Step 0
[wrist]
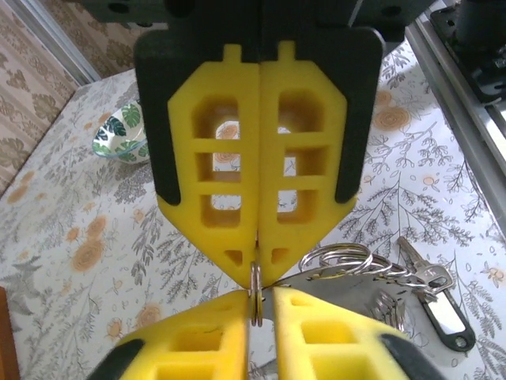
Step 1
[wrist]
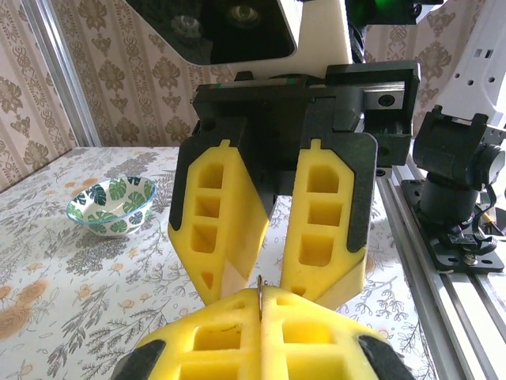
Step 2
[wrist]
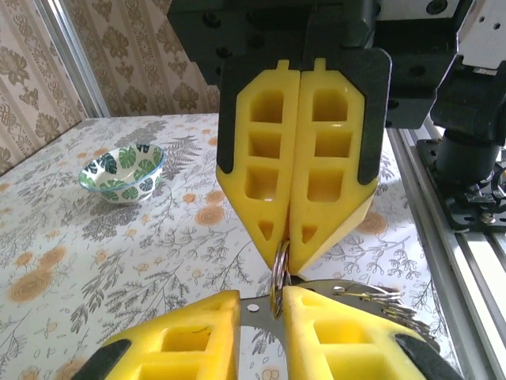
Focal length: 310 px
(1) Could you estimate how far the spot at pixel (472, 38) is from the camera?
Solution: 11.9 in
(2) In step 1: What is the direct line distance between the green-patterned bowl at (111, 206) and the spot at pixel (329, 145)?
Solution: 18.0 in
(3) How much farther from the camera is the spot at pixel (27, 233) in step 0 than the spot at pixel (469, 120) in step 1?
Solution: 5.0 in
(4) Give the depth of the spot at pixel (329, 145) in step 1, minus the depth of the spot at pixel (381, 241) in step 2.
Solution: -9.3 in
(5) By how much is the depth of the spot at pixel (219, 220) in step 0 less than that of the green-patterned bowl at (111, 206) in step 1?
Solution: 15.8 in
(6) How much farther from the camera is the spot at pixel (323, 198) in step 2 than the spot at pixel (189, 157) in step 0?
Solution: 1.2 in
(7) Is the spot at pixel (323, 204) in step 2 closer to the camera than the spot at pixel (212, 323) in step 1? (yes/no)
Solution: no
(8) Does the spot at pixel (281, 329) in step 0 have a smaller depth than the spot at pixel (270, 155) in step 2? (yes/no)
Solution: yes
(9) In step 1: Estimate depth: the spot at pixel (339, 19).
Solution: 4.2 in
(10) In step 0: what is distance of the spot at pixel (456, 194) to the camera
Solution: 10.6 in
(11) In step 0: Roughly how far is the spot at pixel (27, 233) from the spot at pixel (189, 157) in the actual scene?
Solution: 20.0 in
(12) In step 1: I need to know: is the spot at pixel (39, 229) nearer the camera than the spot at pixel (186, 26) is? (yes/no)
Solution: no
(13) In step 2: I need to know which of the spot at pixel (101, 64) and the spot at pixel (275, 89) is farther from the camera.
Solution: the spot at pixel (101, 64)
